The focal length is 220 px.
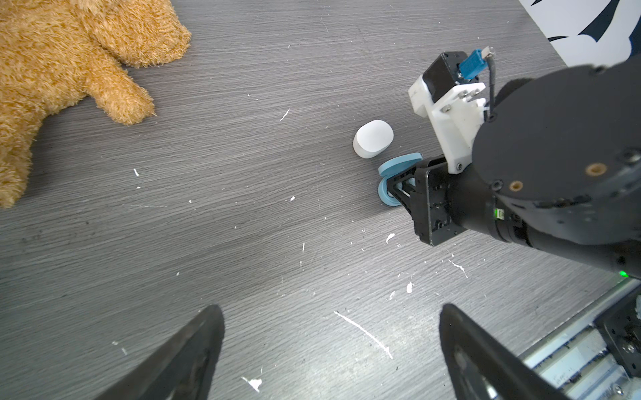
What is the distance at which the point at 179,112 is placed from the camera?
28.9cm

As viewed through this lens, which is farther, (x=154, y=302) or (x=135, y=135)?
(x=135, y=135)

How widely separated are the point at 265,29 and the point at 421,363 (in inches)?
19.29

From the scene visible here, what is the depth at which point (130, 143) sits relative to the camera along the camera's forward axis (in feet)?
0.86

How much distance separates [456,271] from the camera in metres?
0.30

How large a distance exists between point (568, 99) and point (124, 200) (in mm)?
361

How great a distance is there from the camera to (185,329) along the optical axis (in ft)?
0.25

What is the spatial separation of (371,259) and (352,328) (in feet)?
0.25

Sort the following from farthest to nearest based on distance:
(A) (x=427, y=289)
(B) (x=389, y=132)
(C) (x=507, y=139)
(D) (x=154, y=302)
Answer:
(B) (x=389, y=132) → (A) (x=427, y=289) → (D) (x=154, y=302) → (C) (x=507, y=139)

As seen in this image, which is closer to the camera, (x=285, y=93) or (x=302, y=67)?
(x=285, y=93)

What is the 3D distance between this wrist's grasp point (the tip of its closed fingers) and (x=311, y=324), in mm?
172

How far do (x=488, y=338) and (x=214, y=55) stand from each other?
0.41 metres

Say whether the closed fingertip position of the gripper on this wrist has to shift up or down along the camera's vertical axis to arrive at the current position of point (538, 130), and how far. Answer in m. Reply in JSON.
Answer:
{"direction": "up", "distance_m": 0.077}

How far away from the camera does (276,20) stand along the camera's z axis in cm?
37.9

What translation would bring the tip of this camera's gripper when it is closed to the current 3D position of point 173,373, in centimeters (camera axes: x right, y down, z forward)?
(-4.6, 0.1, -2.6)

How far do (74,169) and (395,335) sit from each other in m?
0.39

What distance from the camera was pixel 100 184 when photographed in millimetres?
243

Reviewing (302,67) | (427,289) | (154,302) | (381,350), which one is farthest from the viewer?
(302,67)

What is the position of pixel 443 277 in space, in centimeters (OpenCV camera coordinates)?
(14.8, 10.5, 29.0)

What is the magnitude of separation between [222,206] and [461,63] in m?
0.27

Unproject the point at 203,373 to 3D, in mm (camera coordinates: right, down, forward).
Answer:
(-46, 63, 83)

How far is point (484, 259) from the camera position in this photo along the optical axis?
311 millimetres

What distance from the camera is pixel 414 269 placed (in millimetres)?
286

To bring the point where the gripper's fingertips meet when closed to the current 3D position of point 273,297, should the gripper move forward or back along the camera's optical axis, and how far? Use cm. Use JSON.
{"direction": "forward", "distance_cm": 14.9}

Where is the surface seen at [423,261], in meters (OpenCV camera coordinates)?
(0.122, 0.087, 0.291)

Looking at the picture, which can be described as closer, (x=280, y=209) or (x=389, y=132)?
(x=280, y=209)

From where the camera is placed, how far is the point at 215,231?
0.827ft
